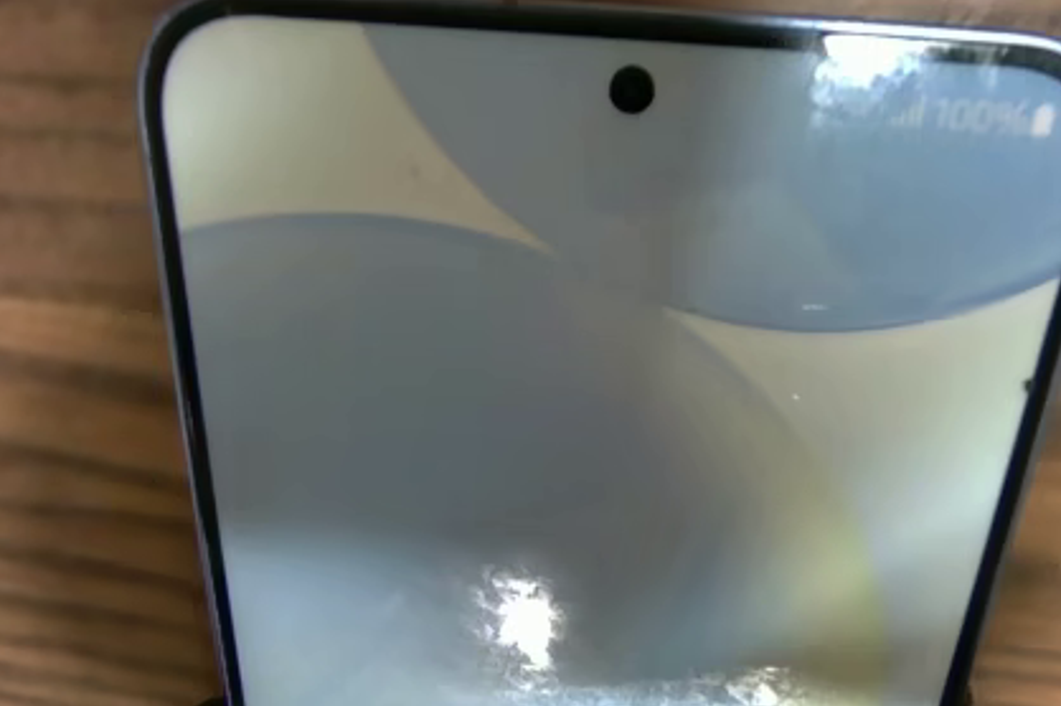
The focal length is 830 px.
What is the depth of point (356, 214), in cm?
7.0
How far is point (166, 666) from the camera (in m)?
0.093
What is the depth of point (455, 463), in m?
0.079
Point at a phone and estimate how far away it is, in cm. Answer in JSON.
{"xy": [625, 273], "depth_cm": 7.2}
